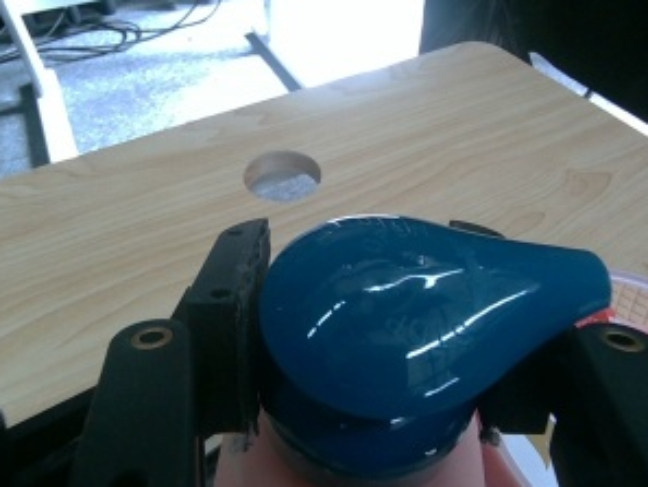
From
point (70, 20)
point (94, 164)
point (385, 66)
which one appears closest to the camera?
point (94, 164)

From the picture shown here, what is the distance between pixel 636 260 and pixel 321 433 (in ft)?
0.850

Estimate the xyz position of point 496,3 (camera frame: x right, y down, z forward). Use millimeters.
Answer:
(447, -623, 1234)

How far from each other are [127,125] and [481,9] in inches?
40.63

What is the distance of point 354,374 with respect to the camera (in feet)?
0.228

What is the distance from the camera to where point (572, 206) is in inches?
11.54

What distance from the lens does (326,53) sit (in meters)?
1.635

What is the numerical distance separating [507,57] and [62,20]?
182.4cm

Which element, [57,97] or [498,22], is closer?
[498,22]

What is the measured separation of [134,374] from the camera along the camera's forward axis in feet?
0.210

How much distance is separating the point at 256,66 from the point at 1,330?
1499mm

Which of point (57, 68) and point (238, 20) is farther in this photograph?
point (238, 20)

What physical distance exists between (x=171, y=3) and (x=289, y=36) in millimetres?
572

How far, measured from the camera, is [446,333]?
7.2 cm

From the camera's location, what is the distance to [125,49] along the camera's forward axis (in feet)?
5.395

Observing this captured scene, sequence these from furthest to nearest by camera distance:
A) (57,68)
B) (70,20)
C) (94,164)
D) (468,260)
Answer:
(70,20)
(57,68)
(94,164)
(468,260)

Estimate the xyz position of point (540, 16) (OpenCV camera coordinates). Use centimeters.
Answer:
(55.4, -58.2, 122.0)

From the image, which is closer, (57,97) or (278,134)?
(278,134)

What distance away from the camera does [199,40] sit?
169.2 cm

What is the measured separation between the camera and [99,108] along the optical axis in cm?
140.5

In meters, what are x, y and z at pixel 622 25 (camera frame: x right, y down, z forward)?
(0.686, -0.501, 1.094)

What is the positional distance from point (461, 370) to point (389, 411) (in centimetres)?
1.3

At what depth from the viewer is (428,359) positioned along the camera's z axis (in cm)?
7.0
